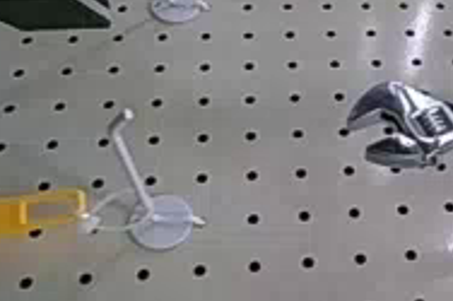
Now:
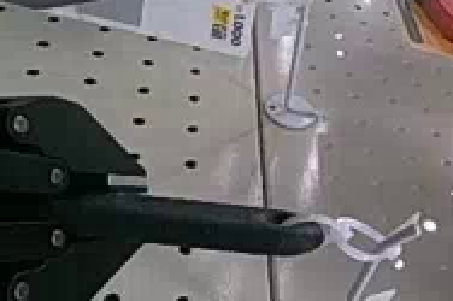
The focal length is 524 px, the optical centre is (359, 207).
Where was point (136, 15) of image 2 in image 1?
out of view
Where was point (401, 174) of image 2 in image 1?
out of view
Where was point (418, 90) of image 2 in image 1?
out of view
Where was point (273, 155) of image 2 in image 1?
out of view
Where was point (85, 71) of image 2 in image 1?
out of view
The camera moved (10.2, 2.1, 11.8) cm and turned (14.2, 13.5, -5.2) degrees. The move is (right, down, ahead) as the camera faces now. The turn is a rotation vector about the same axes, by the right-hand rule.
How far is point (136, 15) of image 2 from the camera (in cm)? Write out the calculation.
Same point in image 1: out of view, so can't triangulate
Estimated depth ≈ 24.8 cm
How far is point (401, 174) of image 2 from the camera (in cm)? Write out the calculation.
Same point in image 1: out of view, so can't triangulate
Estimated depth ≈ 34.1 cm
